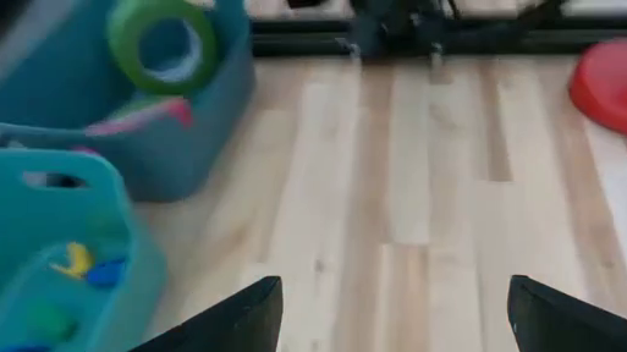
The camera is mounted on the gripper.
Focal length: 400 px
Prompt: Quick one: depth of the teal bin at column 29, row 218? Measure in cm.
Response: From the lens, the teal bin at column 29, row 218 is about 36.8 cm away.

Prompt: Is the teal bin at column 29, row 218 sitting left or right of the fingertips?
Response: The lateral correction needed for the teal bin at column 29, row 218 is to the left.

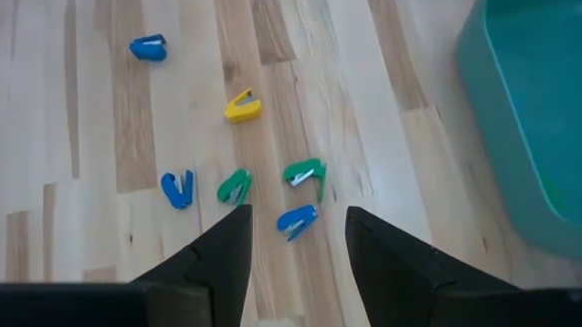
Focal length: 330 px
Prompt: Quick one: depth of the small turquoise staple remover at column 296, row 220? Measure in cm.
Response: From the lens, the small turquoise staple remover at column 296, row 220 is about 30.6 cm away.

